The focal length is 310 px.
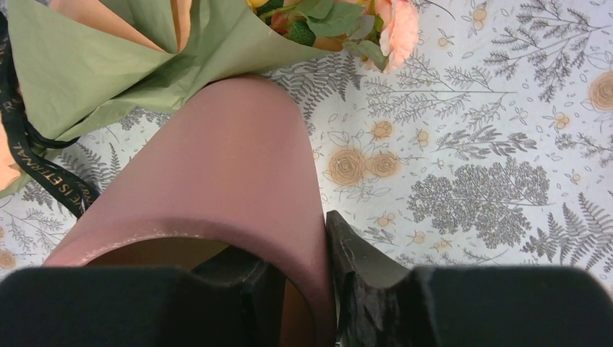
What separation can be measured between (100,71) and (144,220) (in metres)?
0.238

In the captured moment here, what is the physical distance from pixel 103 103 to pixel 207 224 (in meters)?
0.265

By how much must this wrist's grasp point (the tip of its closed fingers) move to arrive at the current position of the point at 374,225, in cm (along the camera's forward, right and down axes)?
(21.8, 7.7, 3.9)

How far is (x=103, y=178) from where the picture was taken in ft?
1.228

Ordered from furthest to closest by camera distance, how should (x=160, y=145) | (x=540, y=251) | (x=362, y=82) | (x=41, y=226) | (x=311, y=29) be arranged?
(x=41, y=226)
(x=540, y=251)
(x=362, y=82)
(x=311, y=29)
(x=160, y=145)

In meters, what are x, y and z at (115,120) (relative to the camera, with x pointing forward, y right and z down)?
(0.324, -0.203, -0.059)

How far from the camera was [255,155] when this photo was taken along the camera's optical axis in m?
0.123

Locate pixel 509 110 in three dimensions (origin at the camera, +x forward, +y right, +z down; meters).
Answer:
(0.329, 0.213, -0.070)

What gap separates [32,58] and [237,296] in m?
0.318

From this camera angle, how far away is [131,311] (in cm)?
3.1

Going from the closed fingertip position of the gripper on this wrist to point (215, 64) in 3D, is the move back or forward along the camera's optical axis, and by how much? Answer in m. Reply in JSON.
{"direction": "forward", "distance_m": 0.106}

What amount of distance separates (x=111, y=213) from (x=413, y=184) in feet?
1.043

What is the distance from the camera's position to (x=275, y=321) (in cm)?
9.9

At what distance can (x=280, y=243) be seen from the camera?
90 mm

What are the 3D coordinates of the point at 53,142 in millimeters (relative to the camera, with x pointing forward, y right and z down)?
(312, -259, -35)

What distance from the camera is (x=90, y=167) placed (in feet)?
1.221

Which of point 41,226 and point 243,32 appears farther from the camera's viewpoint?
point 41,226

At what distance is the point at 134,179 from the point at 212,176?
0.026 m

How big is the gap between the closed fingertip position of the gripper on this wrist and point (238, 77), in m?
0.163

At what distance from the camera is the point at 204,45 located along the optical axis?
275 millimetres

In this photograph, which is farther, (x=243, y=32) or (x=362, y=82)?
(x=362, y=82)

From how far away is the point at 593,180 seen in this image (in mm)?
339

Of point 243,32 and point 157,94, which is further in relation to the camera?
point 157,94

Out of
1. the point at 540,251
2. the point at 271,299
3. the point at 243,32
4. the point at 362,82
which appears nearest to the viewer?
the point at 271,299

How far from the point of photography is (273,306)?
0.096m

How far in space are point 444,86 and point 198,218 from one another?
1.039 feet

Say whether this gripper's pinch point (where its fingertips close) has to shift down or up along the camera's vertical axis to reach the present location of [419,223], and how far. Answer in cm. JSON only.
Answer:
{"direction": "down", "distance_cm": 3.6}
